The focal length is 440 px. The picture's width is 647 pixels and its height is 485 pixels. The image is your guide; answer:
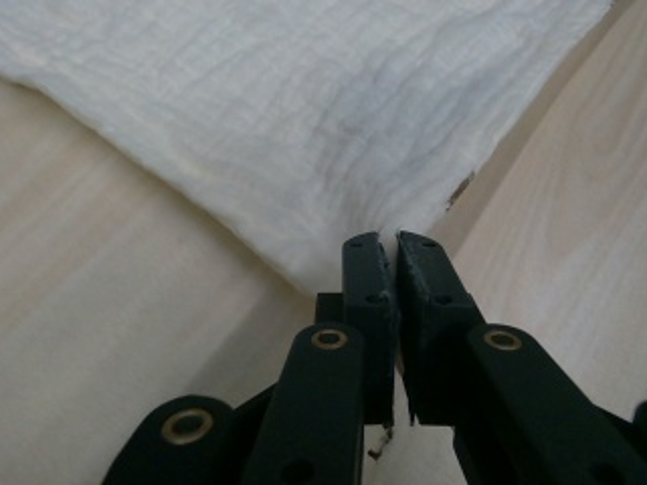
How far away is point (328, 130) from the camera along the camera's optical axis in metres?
0.15

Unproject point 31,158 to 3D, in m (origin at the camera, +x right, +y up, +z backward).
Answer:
(-0.093, 0.027, -0.145)

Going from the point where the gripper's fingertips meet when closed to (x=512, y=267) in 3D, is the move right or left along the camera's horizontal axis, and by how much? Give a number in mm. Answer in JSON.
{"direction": "right", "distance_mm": 46}

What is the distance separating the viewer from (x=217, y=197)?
128 mm

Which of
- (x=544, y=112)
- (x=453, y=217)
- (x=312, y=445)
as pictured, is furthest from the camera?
(x=544, y=112)

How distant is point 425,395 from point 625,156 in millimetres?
144

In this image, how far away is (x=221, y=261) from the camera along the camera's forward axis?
0.448 feet

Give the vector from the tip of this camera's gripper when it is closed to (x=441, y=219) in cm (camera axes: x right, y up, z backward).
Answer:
(2.3, 1.5, -3.0)

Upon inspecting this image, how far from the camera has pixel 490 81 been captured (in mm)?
166

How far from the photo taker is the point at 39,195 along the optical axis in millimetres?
141

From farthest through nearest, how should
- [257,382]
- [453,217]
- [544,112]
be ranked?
[544,112], [453,217], [257,382]

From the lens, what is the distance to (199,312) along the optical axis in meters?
0.13

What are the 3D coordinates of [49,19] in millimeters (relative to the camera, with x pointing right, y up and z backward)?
(-99, 81, -164)

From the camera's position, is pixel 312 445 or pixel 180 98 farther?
pixel 180 98

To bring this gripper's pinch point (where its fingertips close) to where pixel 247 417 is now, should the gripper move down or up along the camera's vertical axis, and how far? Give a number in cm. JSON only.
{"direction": "down", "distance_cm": 1.8}

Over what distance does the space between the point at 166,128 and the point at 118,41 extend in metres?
0.05

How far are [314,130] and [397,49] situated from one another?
0.176 feet

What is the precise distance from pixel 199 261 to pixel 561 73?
16.1 centimetres

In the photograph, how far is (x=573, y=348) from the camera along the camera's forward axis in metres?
0.13

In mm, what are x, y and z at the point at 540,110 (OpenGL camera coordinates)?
(86, 52, -168)

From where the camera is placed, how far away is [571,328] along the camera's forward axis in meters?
0.14

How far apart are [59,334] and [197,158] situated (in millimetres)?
63

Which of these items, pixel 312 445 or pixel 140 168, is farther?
pixel 140 168

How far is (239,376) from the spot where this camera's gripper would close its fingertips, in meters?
0.05

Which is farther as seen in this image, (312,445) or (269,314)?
(269,314)

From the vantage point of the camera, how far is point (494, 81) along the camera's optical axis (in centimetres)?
16.6

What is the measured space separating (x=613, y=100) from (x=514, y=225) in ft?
0.26
